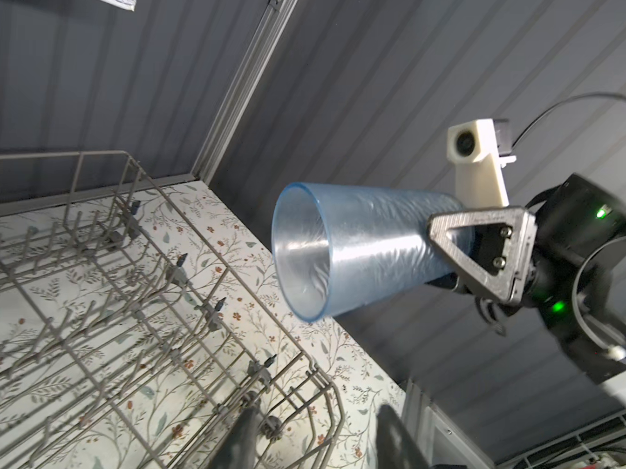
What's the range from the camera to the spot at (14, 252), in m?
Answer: Estimated at 0.437 metres.
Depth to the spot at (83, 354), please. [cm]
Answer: About 40.3 centimetres.
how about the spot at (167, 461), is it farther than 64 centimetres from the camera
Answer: no
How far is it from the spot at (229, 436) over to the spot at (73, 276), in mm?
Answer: That's roughly 509 millimetres.
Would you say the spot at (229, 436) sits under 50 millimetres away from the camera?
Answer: no
